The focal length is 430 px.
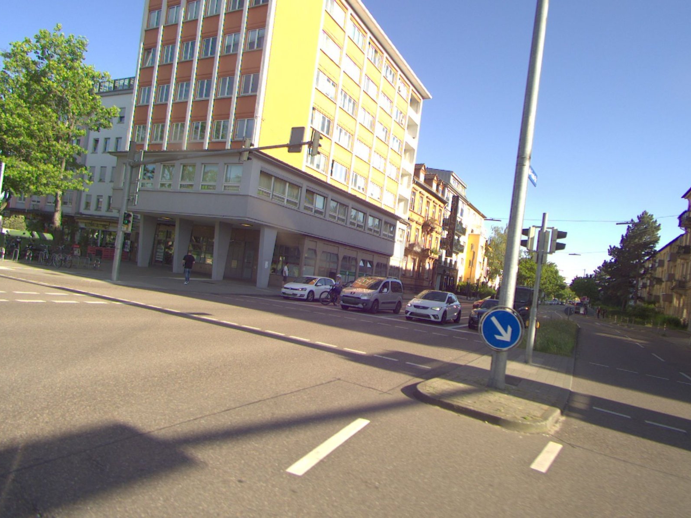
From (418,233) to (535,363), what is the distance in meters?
43.5

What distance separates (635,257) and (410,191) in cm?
3552

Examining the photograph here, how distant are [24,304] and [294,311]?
8.21m

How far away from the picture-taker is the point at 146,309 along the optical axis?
11230 millimetres

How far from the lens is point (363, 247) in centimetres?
3979

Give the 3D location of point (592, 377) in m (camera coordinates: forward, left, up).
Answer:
(9.26, -5.58, -2.57)

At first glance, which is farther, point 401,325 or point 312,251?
point 312,251

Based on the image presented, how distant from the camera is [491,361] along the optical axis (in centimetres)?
949

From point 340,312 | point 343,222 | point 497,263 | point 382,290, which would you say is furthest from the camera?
point 497,263

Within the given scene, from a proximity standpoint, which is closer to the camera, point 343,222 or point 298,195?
point 298,195

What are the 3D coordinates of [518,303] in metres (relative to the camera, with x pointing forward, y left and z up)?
(22.33, -9.31, -2.29)

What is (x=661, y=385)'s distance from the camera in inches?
379

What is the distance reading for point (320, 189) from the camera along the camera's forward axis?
32889 mm

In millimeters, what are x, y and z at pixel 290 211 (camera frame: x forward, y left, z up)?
(29970, 3763, 3192)

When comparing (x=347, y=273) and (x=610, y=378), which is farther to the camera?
(x=347, y=273)

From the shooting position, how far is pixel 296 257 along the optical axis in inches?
1293

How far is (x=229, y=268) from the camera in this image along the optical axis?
118 feet

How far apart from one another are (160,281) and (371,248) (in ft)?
70.0

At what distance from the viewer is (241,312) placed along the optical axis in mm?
13515

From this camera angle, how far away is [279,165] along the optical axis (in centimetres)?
2816

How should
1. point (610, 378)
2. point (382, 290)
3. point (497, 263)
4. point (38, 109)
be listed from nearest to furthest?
point (610, 378)
point (382, 290)
point (38, 109)
point (497, 263)

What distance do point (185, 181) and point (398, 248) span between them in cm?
2460

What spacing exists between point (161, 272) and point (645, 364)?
30619 mm
